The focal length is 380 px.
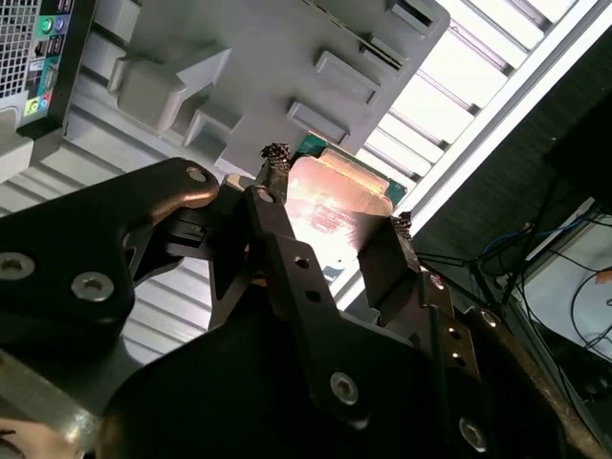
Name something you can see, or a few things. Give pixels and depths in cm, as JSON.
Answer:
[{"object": "cpu", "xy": [335, 205], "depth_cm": 14.3}]

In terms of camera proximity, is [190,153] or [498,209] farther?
[498,209]

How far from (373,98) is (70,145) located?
30.1 centimetres

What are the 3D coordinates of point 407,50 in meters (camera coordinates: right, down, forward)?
(0.085, -0.146, 0.310)

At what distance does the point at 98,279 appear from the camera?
0.065m

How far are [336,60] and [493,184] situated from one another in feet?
3.767

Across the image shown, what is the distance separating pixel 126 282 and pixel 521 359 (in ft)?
0.315

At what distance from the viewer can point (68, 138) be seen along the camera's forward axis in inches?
14.72

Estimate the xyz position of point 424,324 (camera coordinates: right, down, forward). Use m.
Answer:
(0.030, 0.025, 0.096)

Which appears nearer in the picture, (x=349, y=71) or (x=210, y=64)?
(x=210, y=64)

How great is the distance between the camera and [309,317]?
0.073 meters

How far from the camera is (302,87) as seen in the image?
33.1 cm

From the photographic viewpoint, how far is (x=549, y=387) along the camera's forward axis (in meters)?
0.092

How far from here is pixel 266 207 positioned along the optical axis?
0.106m

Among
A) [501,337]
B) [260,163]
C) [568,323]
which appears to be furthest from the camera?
[568,323]

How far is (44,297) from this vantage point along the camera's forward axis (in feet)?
0.189

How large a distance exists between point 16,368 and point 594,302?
1.678 meters

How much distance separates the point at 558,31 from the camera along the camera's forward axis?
0.303m
